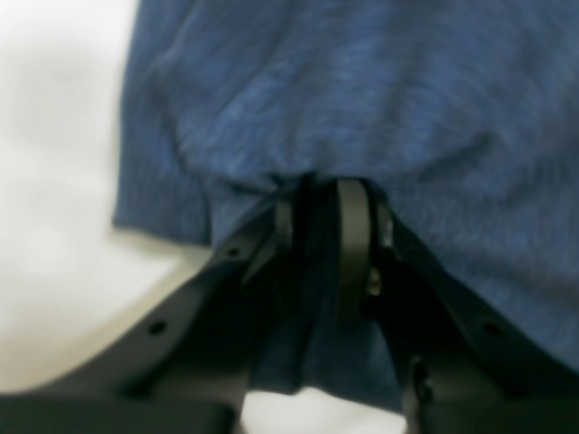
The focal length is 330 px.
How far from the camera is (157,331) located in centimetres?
6.5

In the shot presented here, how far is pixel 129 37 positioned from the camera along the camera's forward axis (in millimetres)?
116

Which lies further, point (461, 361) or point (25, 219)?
point (25, 219)

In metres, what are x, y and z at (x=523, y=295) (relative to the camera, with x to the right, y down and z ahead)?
(0.093, 0.031, 0.119)

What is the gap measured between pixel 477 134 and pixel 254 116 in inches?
3.02

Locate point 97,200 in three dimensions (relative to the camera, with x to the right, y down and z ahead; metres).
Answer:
(-0.069, -0.006, 0.128)

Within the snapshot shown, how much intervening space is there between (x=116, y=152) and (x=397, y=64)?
0.332ft

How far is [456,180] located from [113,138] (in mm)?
122

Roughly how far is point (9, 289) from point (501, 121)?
196 mm

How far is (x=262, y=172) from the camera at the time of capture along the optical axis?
0.363 feet

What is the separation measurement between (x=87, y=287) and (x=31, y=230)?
0.028 m

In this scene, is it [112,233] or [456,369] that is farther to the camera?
[112,233]

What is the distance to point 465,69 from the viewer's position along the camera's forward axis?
0.106 m

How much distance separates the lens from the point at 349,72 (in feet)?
0.353

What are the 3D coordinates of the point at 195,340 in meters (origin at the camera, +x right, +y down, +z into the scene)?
(-0.017, 0.023, 0.064)

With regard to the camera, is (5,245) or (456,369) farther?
(5,245)

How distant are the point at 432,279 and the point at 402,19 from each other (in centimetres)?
8.8

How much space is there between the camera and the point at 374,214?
91 mm

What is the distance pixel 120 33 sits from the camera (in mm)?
117

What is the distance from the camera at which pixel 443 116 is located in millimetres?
106

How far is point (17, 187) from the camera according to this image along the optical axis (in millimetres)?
128
